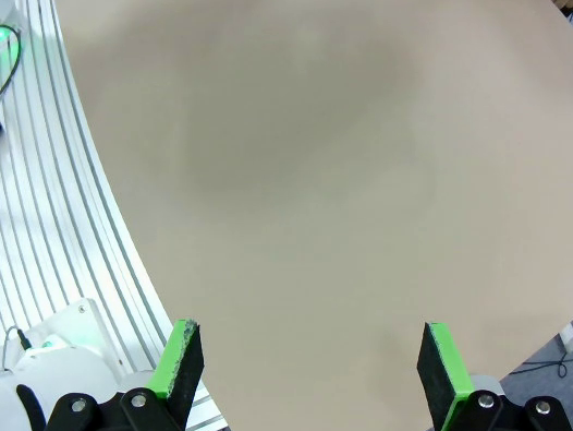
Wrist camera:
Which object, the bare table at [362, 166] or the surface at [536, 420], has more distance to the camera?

bare table at [362, 166]

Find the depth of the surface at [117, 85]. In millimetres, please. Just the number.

406

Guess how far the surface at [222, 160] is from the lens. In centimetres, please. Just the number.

37.7

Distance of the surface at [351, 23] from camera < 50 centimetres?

Yes

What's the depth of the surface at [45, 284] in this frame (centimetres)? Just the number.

52.1

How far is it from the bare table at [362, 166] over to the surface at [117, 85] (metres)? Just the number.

0.286

